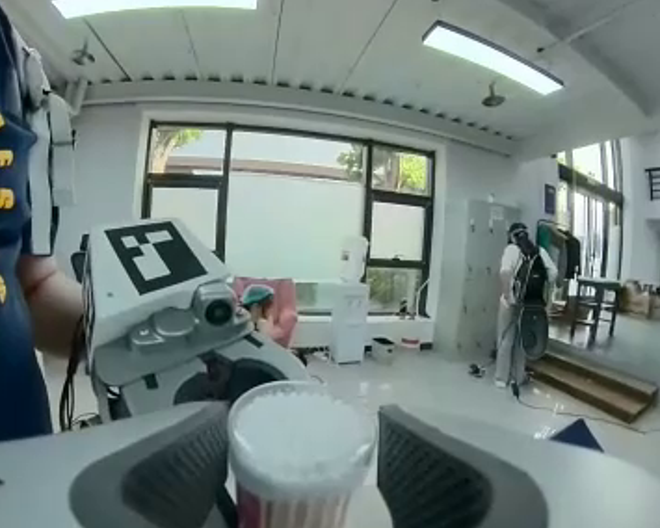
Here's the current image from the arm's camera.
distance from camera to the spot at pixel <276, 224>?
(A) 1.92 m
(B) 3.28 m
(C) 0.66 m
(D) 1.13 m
B
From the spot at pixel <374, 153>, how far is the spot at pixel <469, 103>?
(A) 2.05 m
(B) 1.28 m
B
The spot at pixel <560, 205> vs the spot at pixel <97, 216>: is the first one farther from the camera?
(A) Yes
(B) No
A
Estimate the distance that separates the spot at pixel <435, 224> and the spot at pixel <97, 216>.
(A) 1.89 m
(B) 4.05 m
B
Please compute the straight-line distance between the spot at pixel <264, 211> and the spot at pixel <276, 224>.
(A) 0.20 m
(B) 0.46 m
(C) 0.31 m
A
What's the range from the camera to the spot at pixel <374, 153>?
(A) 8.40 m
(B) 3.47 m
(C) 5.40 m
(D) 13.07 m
B
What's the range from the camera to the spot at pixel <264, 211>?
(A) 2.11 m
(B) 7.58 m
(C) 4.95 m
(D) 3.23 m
D
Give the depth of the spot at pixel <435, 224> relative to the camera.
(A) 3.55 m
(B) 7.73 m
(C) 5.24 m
A
